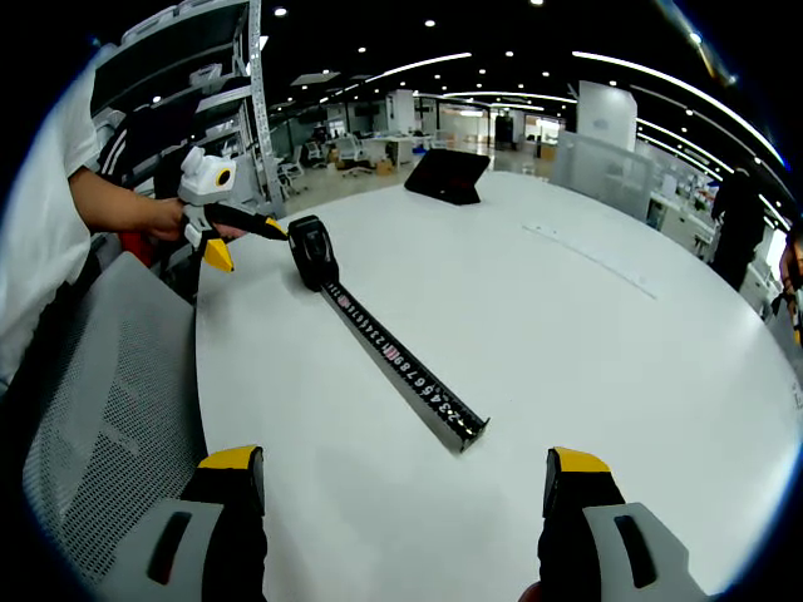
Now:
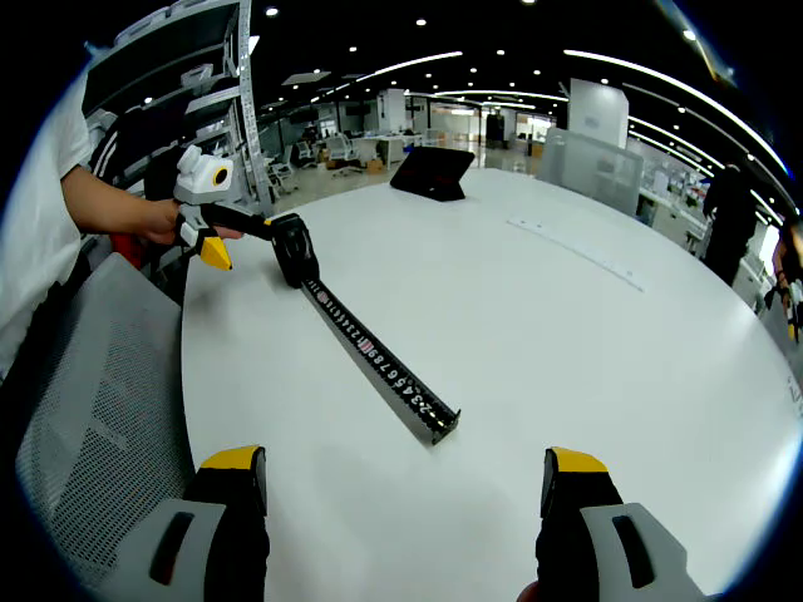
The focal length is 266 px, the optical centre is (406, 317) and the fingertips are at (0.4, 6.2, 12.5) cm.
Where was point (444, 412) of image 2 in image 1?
[472, 420]
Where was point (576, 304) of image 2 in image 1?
[592, 310]
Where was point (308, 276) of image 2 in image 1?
[327, 279]
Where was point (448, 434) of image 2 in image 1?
[475, 441]
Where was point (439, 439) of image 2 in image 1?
[467, 447]
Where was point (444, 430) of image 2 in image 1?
[473, 438]
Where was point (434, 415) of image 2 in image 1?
[462, 423]
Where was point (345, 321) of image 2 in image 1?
[369, 327]
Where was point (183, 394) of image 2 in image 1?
[199, 398]
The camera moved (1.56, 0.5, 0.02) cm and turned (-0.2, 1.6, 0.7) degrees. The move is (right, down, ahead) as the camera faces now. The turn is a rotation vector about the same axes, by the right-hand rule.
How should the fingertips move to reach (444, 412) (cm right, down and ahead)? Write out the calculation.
In image 1: (472, 420)
Lens distortion: too large to triangulate
Estimated depth ≈ 17.3 cm
Right of the camera ≈ 2.6 cm
Down from the camera ≈ 6.5 cm
From the fingertips = (right, down, depth) - fingertips = (2.6, 6.5, 17.3) - (0.4, 6.2, 12.5) = (2.2, 0.3, 4.8) cm
Between the fingers? no
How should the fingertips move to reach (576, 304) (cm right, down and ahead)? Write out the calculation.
In image 1: (592, 310)
Lens distortion: too large to triangulate
Estimated depth ≈ 27.6 cm
Right of the camera ≈ 20.7 cm
Down from the camera ≈ -1.7 cm
From the fingertips = (right, down, depth) - fingertips = (20.7, -1.7, 27.6) - (0.4, 6.2, 12.5) = (20.3, -7.9, 15.1) cm
Between the fingers? no
